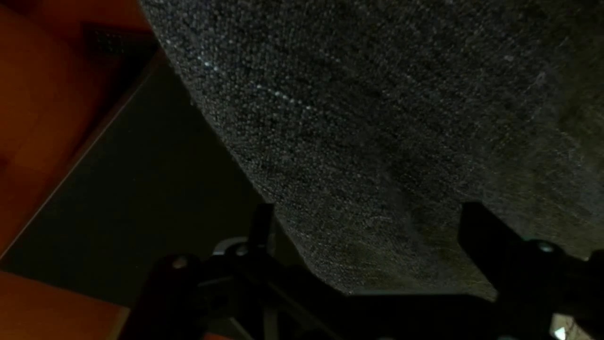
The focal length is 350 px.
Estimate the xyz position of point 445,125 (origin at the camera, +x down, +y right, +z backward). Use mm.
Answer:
(-33, 102, -251)

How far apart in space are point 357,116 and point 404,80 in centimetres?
4.0

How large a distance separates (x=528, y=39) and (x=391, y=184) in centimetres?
12.9

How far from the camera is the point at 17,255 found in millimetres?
291

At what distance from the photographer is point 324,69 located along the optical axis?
203 millimetres

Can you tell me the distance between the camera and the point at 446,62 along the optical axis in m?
0.224

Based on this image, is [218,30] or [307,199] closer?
[218,30]

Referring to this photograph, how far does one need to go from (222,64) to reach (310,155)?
7.6 centimetres

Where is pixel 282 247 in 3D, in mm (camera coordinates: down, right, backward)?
(76, -22, -348)

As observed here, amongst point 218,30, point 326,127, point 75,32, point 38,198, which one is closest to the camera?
point 218,30

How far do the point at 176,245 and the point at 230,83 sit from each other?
0.186 m

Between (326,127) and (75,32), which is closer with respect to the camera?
(326,127)

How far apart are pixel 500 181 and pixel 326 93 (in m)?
0.189

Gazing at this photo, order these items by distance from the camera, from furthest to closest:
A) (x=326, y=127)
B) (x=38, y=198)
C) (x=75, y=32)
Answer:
(x=75, y=32), (x=38, y=198), (x=326, y=127)

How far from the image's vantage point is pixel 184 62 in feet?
0.622

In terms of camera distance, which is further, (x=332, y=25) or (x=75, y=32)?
(x=75, y=32)

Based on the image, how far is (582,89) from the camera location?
261 millimetres

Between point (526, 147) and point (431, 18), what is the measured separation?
14.6cm

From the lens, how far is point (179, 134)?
25.6 centimetres

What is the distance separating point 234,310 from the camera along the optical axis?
11.6cm

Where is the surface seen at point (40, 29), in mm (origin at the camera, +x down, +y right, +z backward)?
(-225, -417, -547)

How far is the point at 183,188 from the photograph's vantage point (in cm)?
28.4

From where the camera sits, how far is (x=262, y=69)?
19.1cm
